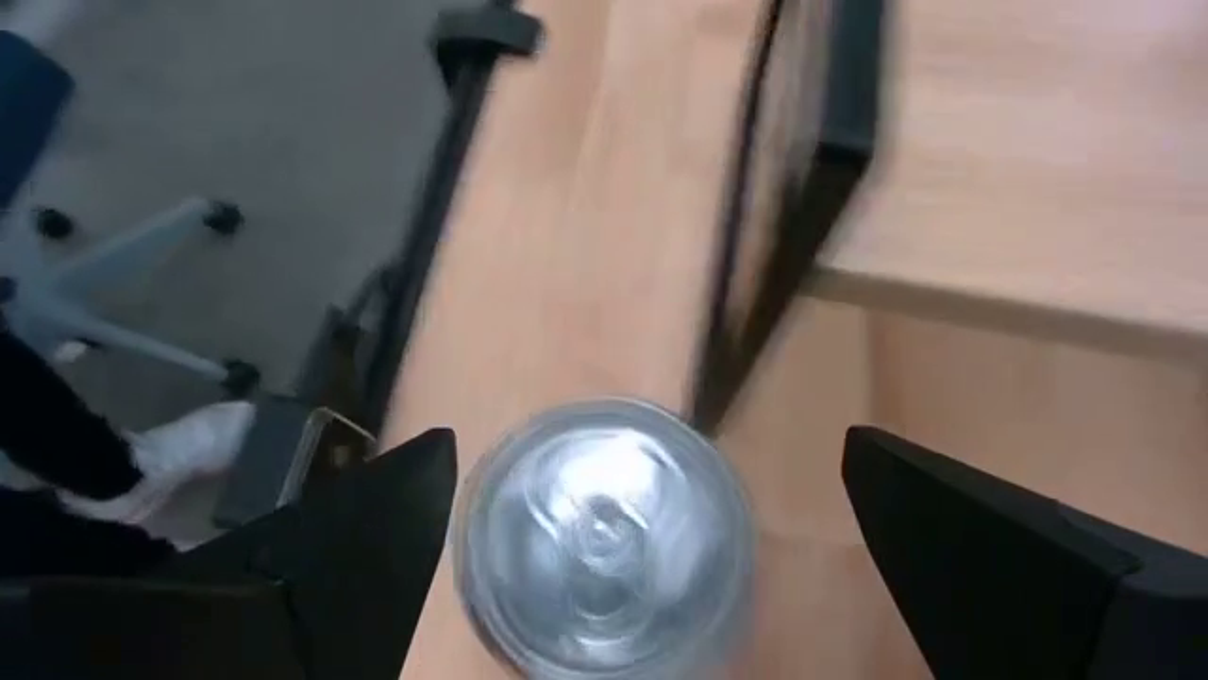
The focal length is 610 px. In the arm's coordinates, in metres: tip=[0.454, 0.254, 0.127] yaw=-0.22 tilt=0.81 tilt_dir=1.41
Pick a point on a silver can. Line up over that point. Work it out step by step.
Silver can: pixel (601, 535)
Where the gripper would land: (654, 466)
Error right in the image ≈ -0.011 m
Error up in the image ≈ -0.013 m
Image right, in the arm's axes = (cos(yaw), sin(yaw)) = (cos(-0.22), sin(-0.22)) = (0.976, -0.218)
Image up, in the arm's axes = (-sin(yaw), cos(yaw)) = (0.218, 0.976)
Move = error right * image right + error up * image up = -0.011 * (0.976, -0.218) + (-0.013) * (0.218, 0.976) = (-0.014, -0.010) m
Target = tip + move = (0.454, 0.254) + (-0.014, -0.010) = (0.440, 0.244) m
Length of the move = sqrt((-0.014)^2 + (-0.010)^2) = 0.017 m
Lined up already (within 0.02 m)? 0.017 < 0.02, so yes
